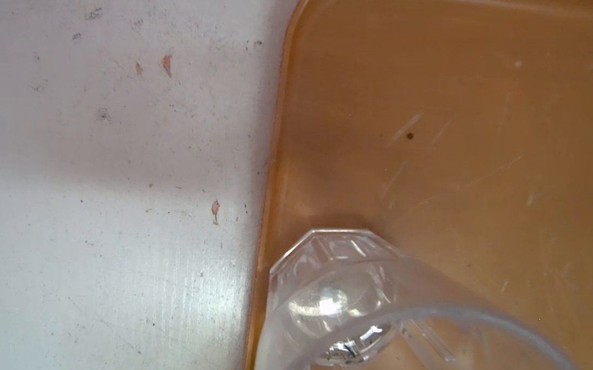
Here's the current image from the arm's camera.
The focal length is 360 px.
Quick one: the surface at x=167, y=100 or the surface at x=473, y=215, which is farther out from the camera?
The surface at x=473, y=215, I'd say.

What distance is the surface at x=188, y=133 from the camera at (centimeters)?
15.6cm, roughly.

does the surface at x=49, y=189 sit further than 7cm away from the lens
yes

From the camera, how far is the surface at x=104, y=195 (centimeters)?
Looks like 15.4cm.

